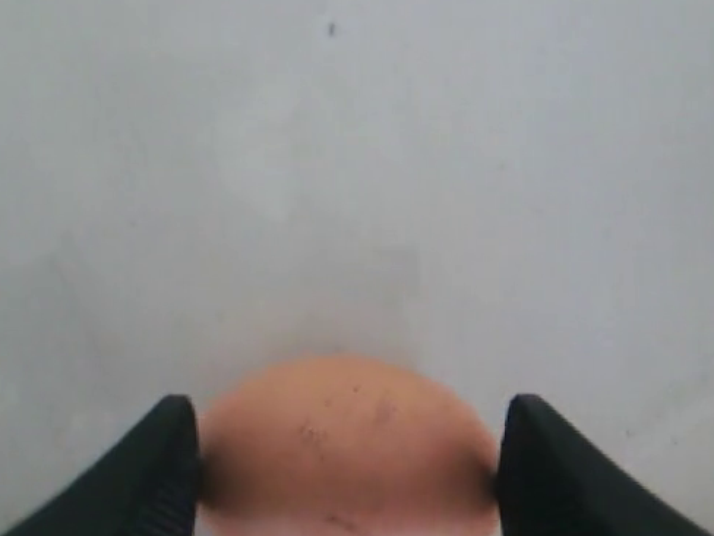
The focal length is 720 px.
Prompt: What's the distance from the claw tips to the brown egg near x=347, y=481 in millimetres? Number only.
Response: 11

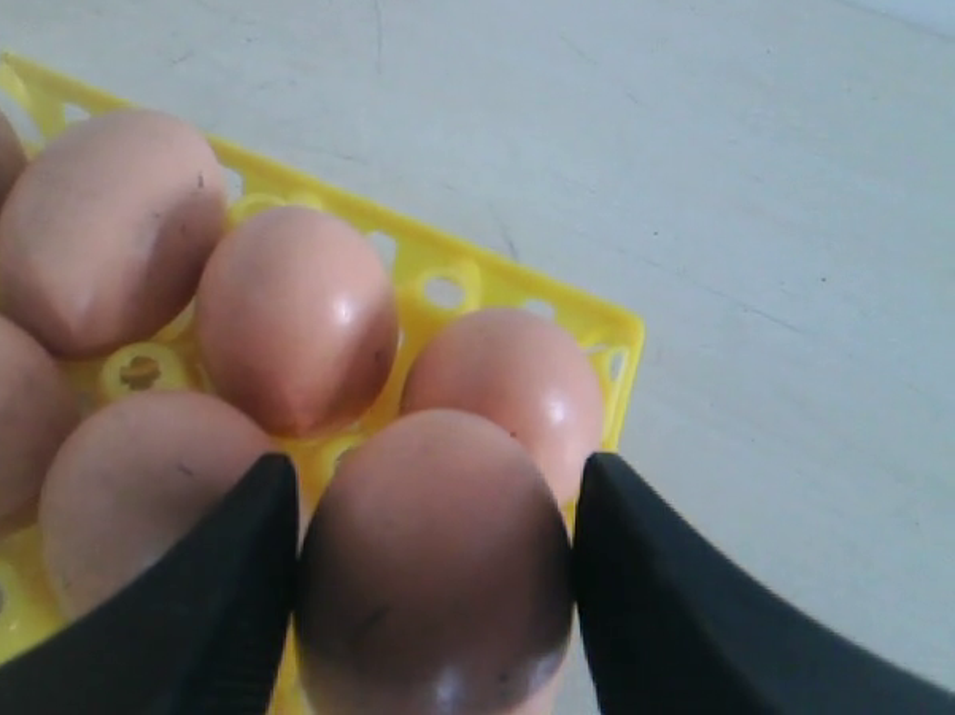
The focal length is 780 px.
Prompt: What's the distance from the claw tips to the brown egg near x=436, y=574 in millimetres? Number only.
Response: 20

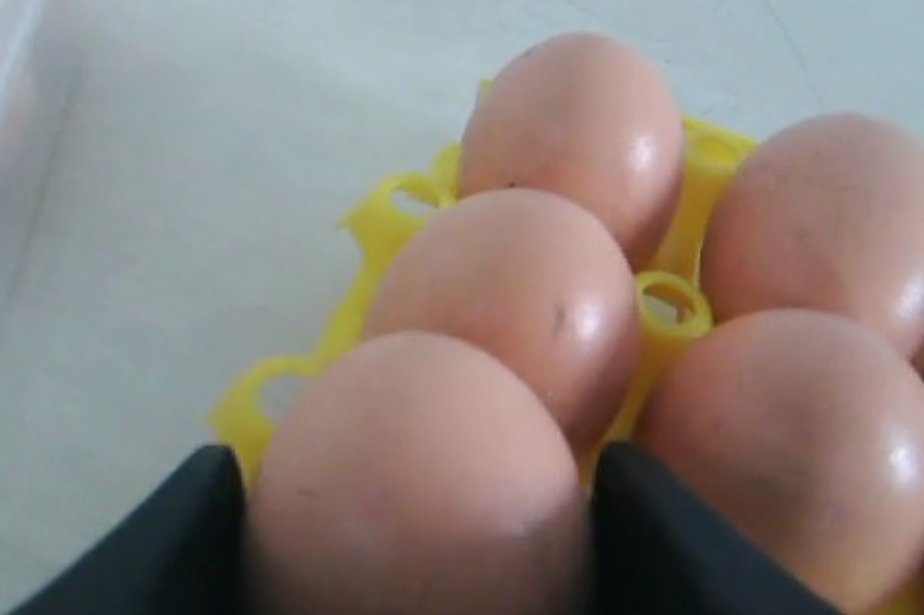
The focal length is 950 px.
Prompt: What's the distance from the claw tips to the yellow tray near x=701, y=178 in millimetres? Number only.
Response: 77

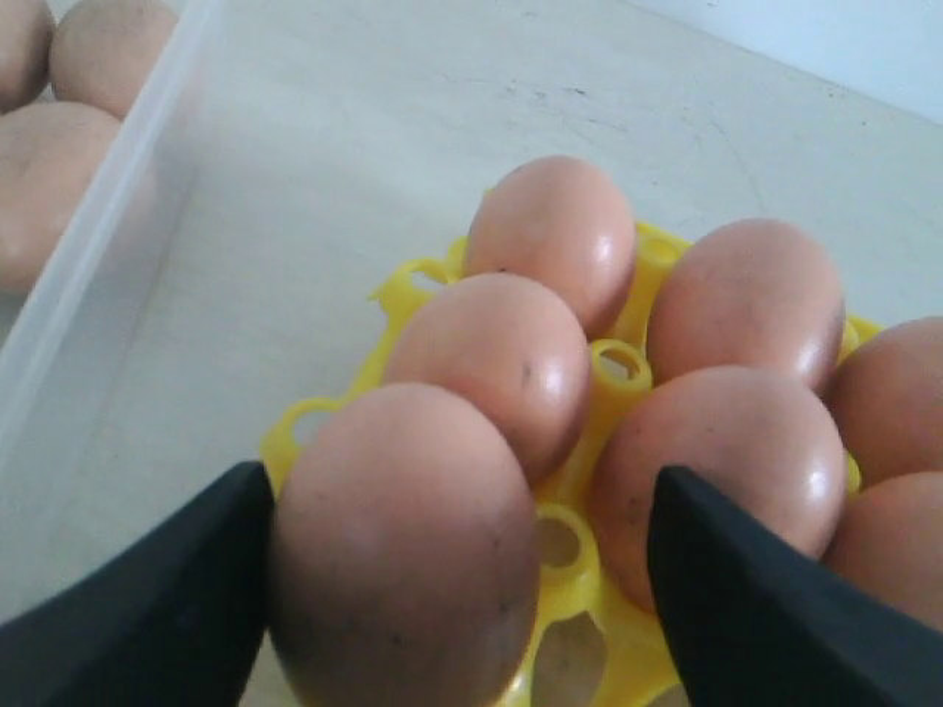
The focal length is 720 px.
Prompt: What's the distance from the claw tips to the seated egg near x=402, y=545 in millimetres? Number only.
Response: 30

